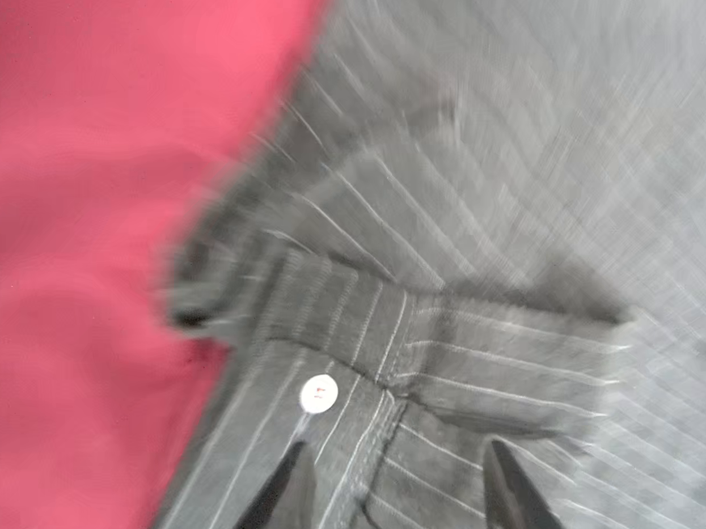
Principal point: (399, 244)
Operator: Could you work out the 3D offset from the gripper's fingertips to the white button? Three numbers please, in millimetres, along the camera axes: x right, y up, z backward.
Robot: (-27, 5, -37)
